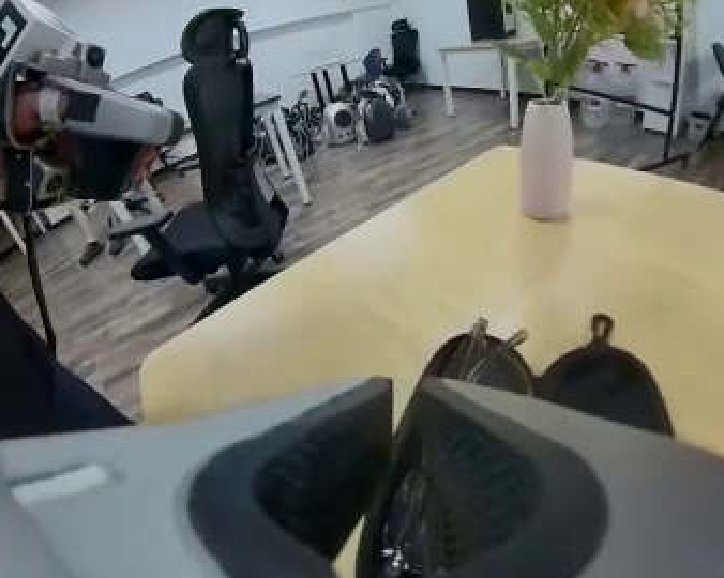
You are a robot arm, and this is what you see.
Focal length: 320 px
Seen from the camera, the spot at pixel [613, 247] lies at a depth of 25.9 centimeters.
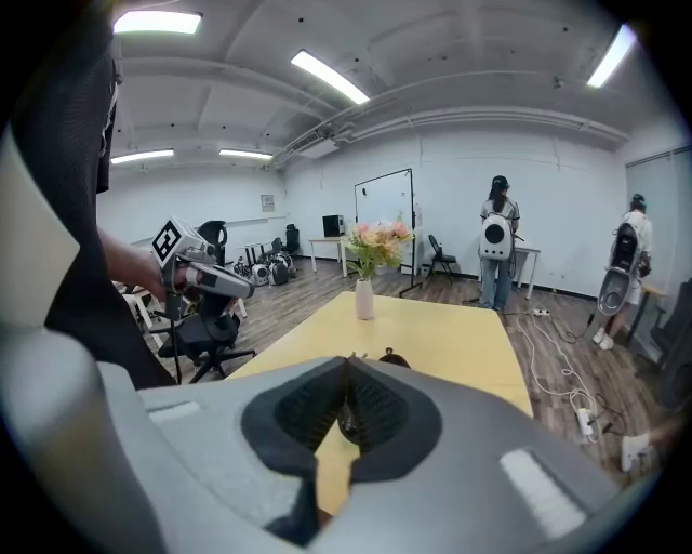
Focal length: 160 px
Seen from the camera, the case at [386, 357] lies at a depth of 31.6 centimeters.
